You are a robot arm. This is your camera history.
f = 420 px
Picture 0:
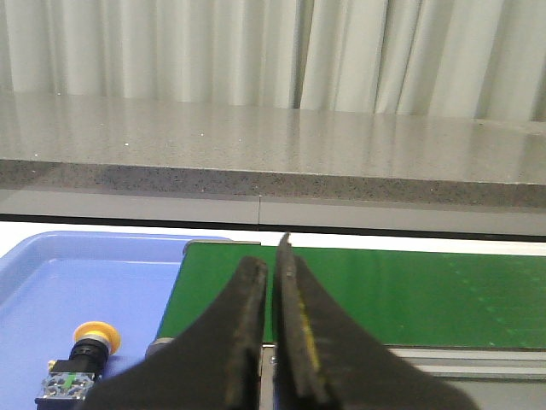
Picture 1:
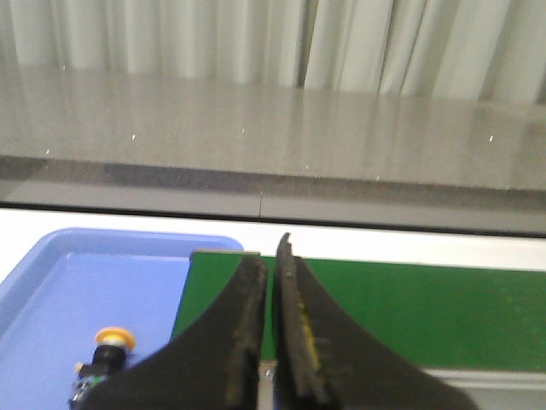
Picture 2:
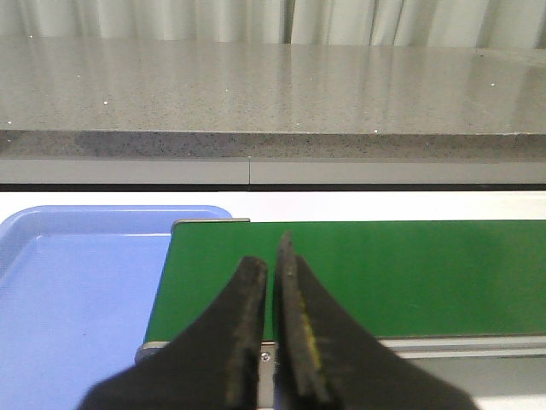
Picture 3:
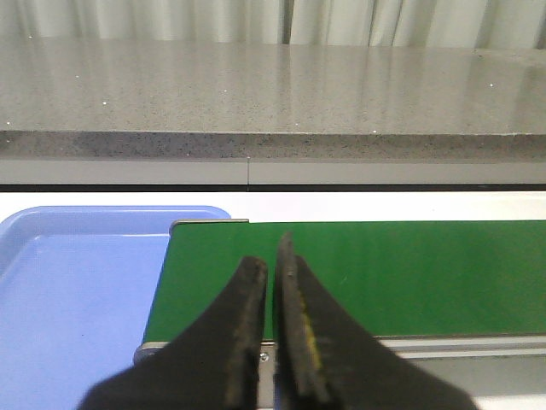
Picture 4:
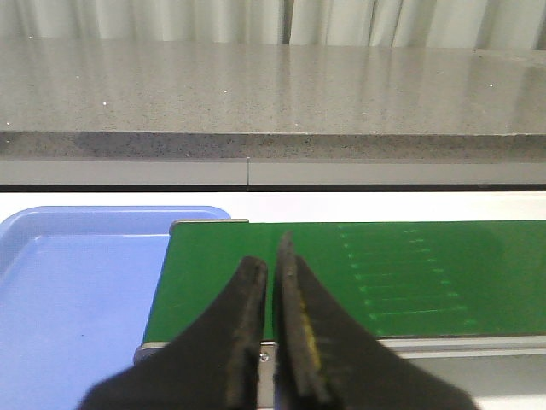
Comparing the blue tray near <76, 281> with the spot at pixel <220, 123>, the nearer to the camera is the blue tray near <76, 281>.
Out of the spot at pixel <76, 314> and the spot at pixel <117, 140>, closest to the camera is the spot at pixel <76, 314>.
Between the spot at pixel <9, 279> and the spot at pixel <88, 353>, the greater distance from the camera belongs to the spot at pixel <9, 279>.
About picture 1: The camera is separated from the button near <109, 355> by 390 millimeters.
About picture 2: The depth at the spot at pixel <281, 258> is 119 millimeters.
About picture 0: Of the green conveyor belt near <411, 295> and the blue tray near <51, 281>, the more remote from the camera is the blue tray.
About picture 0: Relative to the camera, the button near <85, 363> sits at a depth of 332 millimeters.
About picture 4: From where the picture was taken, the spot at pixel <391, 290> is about 352 millimeters away.
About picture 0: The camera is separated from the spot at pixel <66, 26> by 1087 millimeters.
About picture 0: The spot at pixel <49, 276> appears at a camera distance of 481 millimeters.
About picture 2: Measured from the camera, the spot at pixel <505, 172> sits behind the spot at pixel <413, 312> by 301 millimeters.
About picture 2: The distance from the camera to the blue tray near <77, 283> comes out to 437 millimeters.
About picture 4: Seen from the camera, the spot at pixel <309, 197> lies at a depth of 612 millimeters.
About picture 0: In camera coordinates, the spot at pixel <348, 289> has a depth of 375 millimeters.
